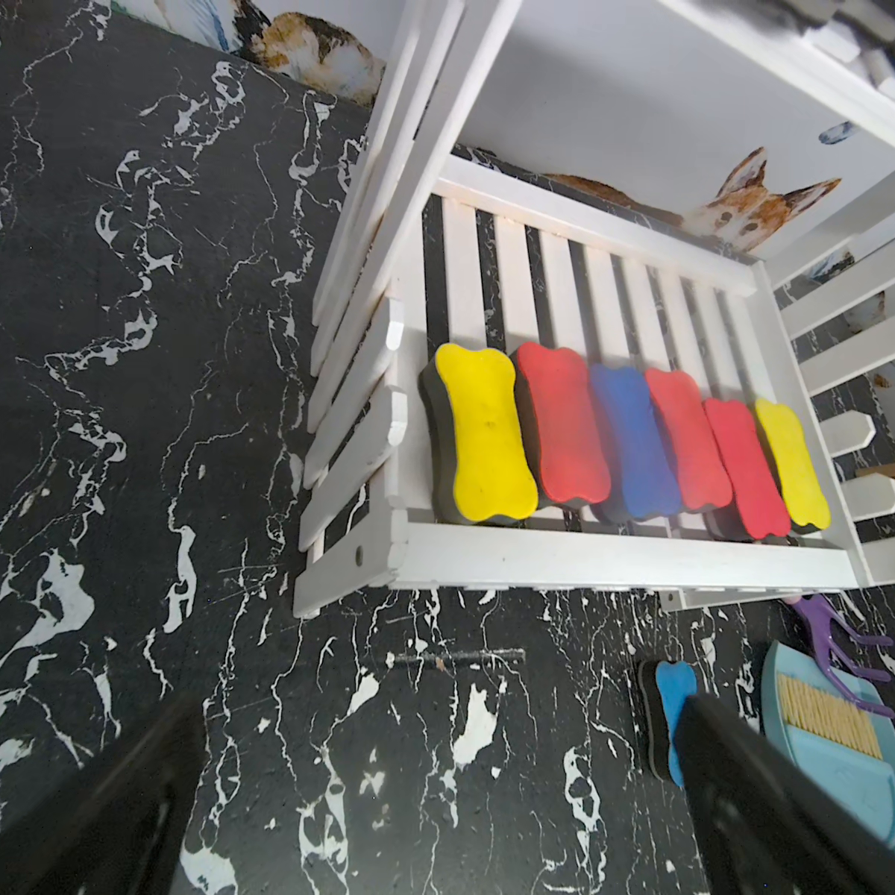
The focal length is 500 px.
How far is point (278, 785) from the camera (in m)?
0.256
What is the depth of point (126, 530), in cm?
26.9
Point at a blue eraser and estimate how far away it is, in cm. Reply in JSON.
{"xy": [645, 482], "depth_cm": 22.4}
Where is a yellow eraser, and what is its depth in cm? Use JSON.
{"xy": [804, 498], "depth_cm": 27.2}
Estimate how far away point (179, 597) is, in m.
0.268
